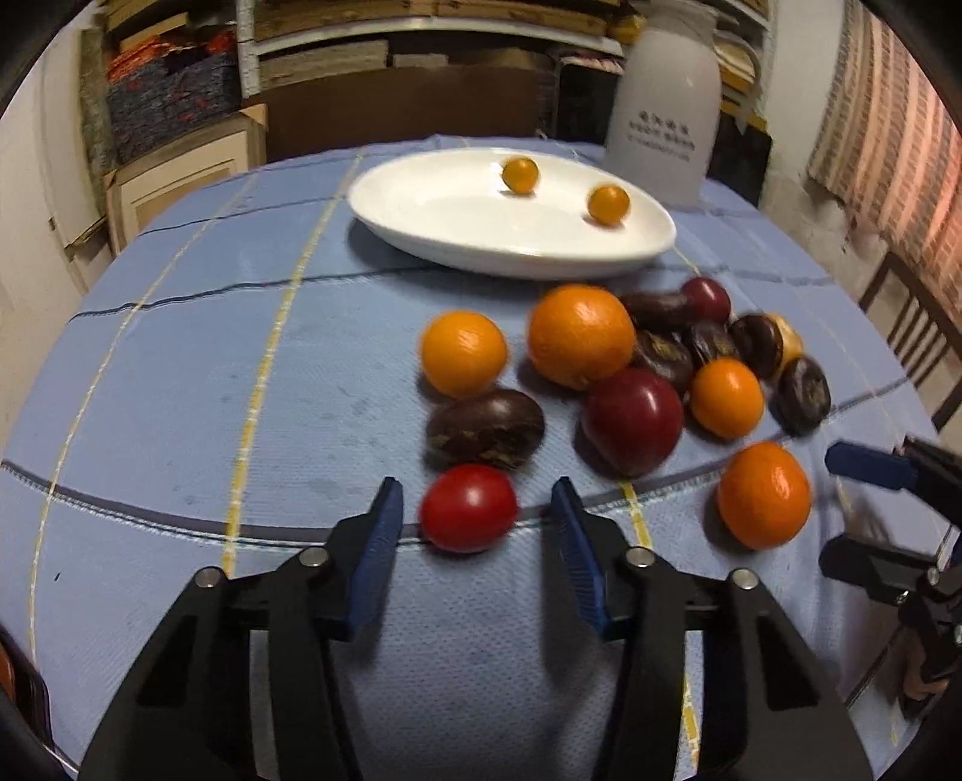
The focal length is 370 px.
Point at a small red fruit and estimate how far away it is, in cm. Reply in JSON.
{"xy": [632, 419], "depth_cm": 12.1}
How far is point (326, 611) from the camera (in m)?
0.062
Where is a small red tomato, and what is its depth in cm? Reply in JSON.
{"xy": [469, 508], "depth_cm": 10.5}
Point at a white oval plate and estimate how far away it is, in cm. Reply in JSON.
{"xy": [445, 207], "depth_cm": 28.3}
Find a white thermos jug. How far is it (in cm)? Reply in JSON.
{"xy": [662, 128], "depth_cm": 30.3}
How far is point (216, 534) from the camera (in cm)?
11.2
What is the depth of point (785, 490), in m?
0.096
